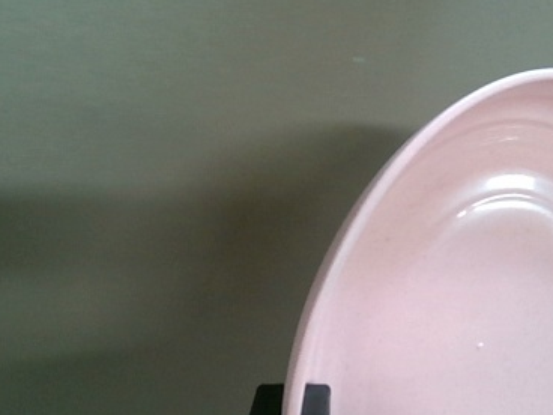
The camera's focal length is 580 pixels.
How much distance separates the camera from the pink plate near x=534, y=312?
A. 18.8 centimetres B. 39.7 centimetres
A

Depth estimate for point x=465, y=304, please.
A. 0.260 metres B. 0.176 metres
B

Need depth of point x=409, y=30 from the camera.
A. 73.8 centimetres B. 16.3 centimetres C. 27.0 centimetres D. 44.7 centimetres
C

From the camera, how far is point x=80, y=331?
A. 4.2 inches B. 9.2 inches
B

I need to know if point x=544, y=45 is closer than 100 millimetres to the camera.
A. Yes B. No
B

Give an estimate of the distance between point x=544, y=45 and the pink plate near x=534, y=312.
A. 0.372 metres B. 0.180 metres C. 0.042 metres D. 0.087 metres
B

